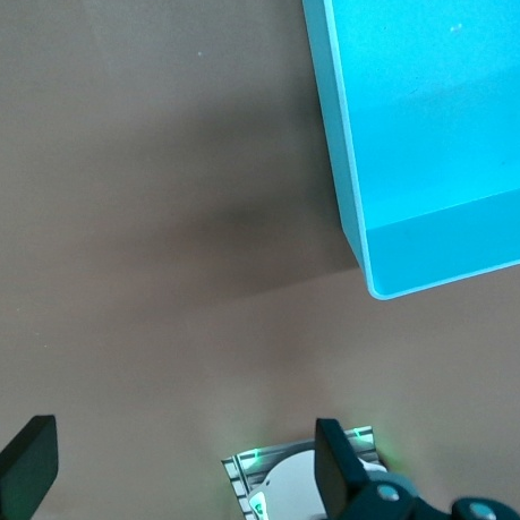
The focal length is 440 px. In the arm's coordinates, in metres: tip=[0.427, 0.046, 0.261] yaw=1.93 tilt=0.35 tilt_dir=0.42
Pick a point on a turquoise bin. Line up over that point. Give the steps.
Turquoise bin: pixel (449, 93)
Going straight down, the gripper lands at: (196, 205)
Gap right in the image: about 0.214 m
Gap up in the image: about 0.094 m
Image right, in the arm's axes = (cos(yaw), sin(yaw)) = (cos(1.93), sin(1.93)) = (-0.352, 0.936)
Image up, in the arm's axes = (-sin(yaw), cos(yaw)) = (-0.936, -0.352)
Move = gap right * image right + gap up * image up = 0.214 * (-0.352, 0.936) + 0.094 * (-0.936, -0.352) = (-0.163, 0.167) m
New position = tip + move = (0.427, 0.046) + (-0.163, 0.167) = (0.264, 0.213) m
Length of the move = sqrt((-0.163)^2 + 0.167^2) = 0.233 m
Lined up already (within 0.02 m)? 0.233 >= 0.02, so no
